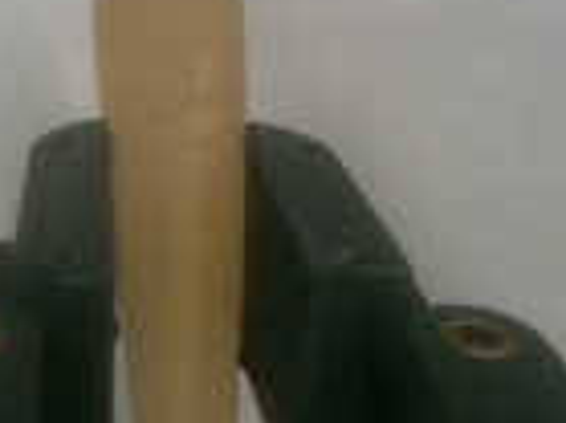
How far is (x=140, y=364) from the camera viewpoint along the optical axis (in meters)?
0.08

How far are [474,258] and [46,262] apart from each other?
0.11 m

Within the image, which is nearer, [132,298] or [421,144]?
[132,298]

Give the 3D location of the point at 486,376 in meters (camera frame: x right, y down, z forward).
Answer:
(0.014, 0.011, 0.067)

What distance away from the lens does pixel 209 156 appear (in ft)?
0.26

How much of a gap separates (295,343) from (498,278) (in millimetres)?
96

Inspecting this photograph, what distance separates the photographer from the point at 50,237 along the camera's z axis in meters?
0.07

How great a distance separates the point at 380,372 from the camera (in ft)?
0.24

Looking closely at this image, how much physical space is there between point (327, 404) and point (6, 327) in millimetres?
26

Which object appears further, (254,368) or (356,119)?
(356,119)

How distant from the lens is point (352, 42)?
0.17 m

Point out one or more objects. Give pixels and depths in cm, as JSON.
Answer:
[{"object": "pale orange plastic stick", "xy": [168, 83], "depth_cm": 7.7}]

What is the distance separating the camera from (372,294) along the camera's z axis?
0.07 metres

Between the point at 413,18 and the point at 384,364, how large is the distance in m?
0.11

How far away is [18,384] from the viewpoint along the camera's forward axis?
0.199 feet

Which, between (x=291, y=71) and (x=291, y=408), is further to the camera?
(x=291, y=71)

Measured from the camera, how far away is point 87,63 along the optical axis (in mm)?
159

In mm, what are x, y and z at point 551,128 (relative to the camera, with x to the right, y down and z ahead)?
(47, -16, 173)
